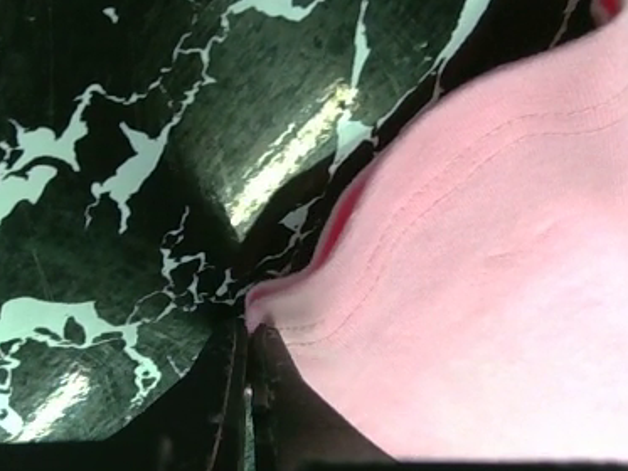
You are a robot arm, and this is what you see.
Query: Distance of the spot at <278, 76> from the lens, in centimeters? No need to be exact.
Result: It's 12cm away.
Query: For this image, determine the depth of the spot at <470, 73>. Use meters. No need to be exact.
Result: 0.13m, roughly.
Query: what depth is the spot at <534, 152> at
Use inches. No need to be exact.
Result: The depth is 6in.
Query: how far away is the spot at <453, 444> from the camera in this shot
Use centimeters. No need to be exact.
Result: Somewhere near 21cm.
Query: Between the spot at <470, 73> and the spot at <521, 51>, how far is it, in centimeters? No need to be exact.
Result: approx 1cm
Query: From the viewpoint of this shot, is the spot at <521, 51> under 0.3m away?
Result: yes
